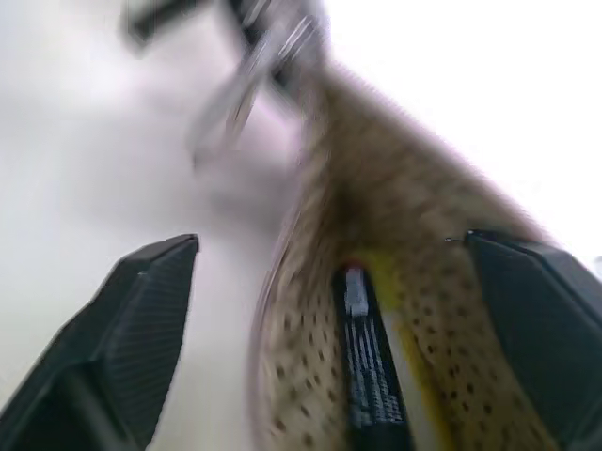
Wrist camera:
**Question:** Which is nearer to us in this shot, the red marker at (370, 375) or pixel (518, 361)?
**Answer:** pixel (518, 361)

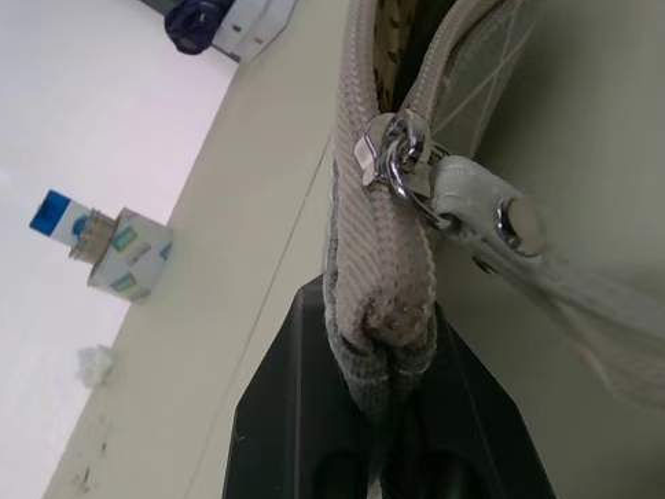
**Question:** Which is nearer to us in this shot, the zipper slider at (395, 158) or pixel (280, 30)?
**Answer:** zipper slider at (395, 158)

